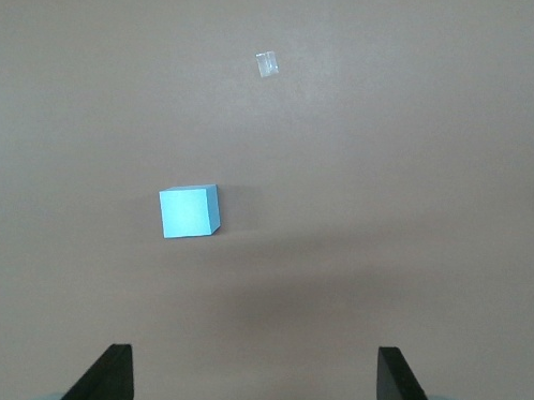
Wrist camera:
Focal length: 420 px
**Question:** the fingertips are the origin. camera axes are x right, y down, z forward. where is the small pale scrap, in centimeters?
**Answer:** (-0.9, -23.8, 38.1)

